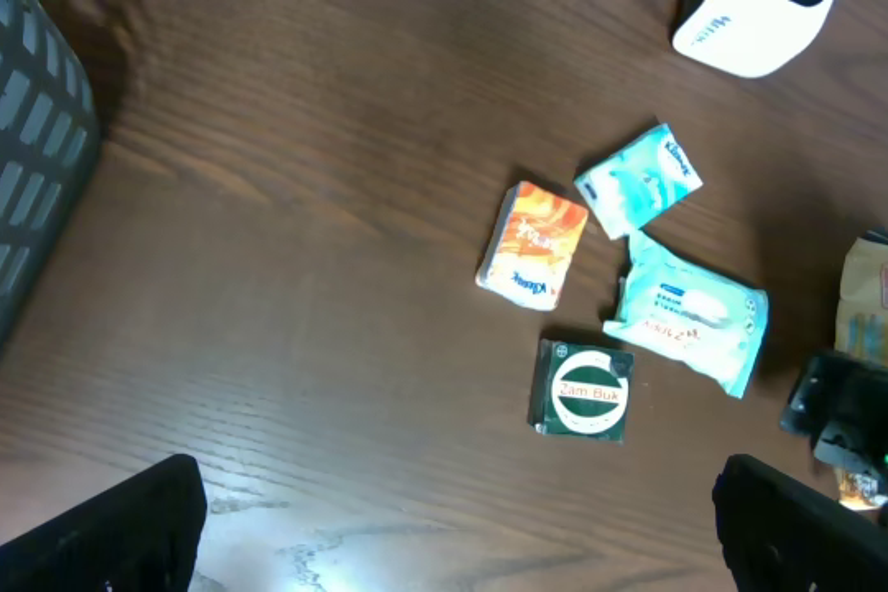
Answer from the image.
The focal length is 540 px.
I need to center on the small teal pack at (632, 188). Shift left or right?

Right for the small teal pack at (632, 188).

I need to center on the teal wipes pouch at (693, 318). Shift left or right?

Right for the teal wipes pouch at (693, 318).

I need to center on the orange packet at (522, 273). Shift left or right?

Right for the orange packet at (522, 273).

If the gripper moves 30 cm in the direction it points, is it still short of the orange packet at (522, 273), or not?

Nope

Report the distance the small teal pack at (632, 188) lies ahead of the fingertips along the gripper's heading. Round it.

The small teal pack at (632, 188) is 29 cm ahead.

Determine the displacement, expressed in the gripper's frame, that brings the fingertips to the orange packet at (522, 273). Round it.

The TCP reaches the orange packet at (522, 273) after a tool-frame translation of 4 cm right, 7 cm down and 25 cm forward.

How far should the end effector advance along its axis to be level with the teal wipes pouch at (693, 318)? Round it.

Something like 26 cm.

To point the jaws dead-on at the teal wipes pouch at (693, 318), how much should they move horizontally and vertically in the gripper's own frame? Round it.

To center the teal wipes pouch at (693, 318) on the tool axis, the gripper moves 17 cm right and 10 cm down.

